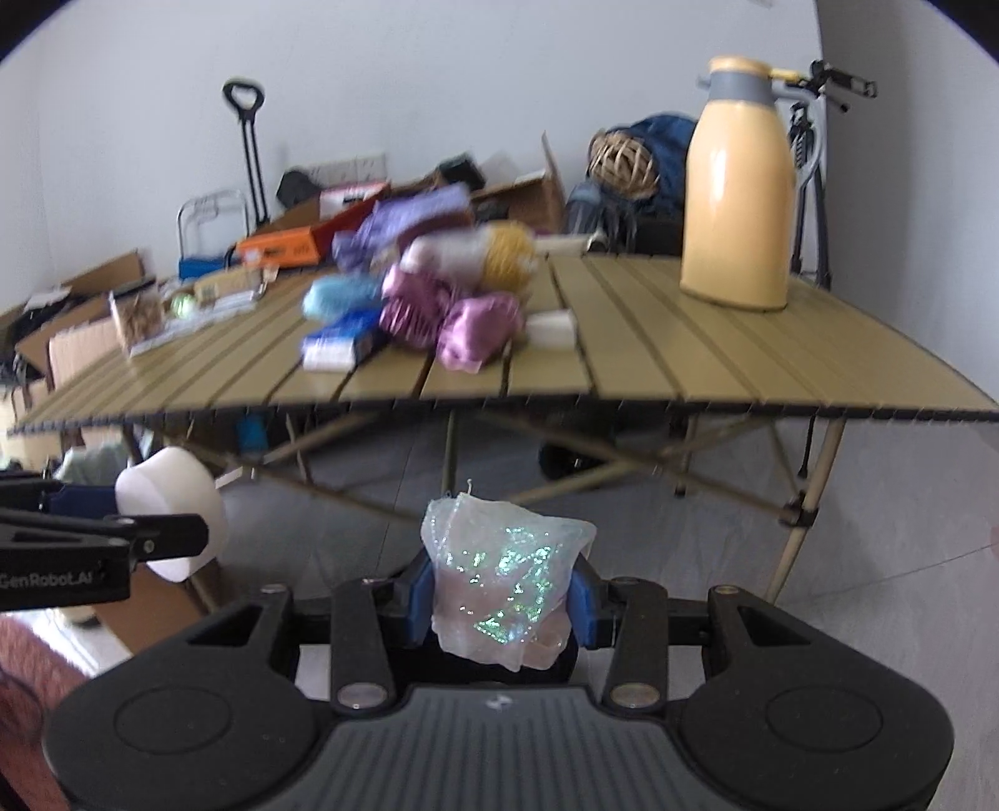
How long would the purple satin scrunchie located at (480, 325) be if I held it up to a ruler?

2.9 in.

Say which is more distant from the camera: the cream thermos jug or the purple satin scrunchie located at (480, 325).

The cream thermos jug.

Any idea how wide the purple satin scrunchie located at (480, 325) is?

1.9 in.

